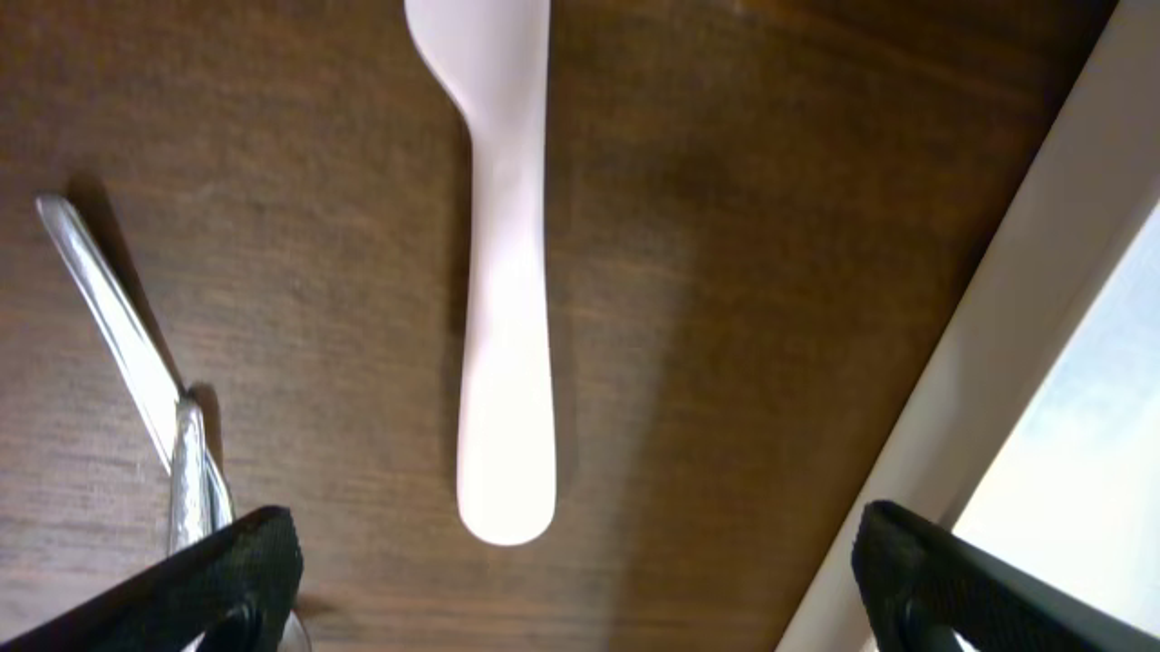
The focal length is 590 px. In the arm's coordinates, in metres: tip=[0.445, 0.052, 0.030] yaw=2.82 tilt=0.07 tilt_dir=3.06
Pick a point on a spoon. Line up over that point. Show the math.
Spoon: at (481, 37)
Where the gripper would land: (564, 403)
Offset right in the picture ≈ -0.014 m
Offset up in the picture ≈ 0.073 m
Picture right, in the arm's axes = (cos(yaw), sin(yaw)) = (cos(2.82), sin(2.82)) = (-0.949, 0.316)
Picture up, in the arm's axes = (-sin(yaw), cos(yaw)) = (-0.316, -0.949)
Move = offset right × picture right + offset up × picture up = -0.014 × (-0.949, 0.316) + 0.073 × (-0.316, -0.949) = (-0.010, -0.074) m
New position = tip + move = (0.445, 0.052) + (-0.010, -0.074) = (0.435, -0.022) m
Length of the move = √((-0.010)² + (-0.074)²) = 0.075 m
Already lined up (within 0.02 m)? 0.075 ≥ 0.02, so no
